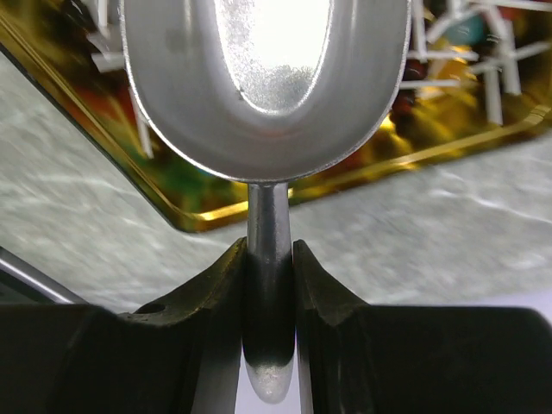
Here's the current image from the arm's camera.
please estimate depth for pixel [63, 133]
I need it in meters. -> It's 0.184m away.
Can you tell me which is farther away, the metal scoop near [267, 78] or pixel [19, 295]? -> The more distant is pixel [19, 295].
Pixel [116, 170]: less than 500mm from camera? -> yes
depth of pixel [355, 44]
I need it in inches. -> Looks like 4.1in.
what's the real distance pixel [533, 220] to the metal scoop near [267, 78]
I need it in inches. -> Close to 9.7in.
